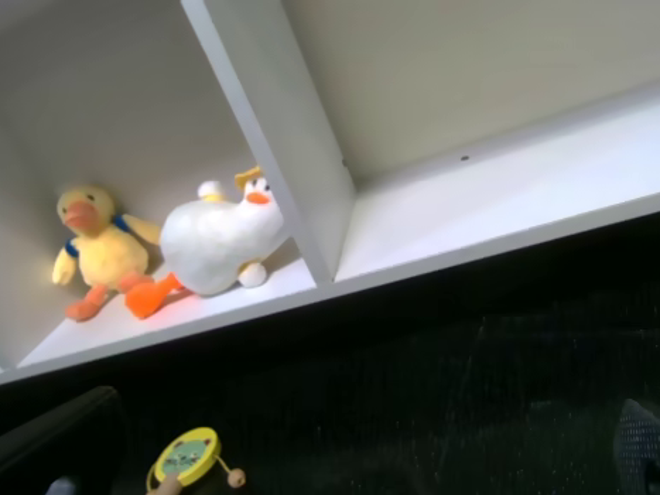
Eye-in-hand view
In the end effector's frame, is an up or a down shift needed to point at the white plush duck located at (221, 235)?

Down

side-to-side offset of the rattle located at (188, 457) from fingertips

Left: 11.9 centimeters

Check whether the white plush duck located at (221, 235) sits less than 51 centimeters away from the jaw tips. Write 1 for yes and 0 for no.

1

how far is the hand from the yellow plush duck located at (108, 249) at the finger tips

42.4 centimeters

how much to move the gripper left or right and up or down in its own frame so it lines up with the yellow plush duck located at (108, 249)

Left: 23.8 centimeters and down: 12.9 centimeters

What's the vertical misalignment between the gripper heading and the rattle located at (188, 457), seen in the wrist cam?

Down: 21.3 centimeters

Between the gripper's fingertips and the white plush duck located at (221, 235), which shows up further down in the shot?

The gripper's fingertips

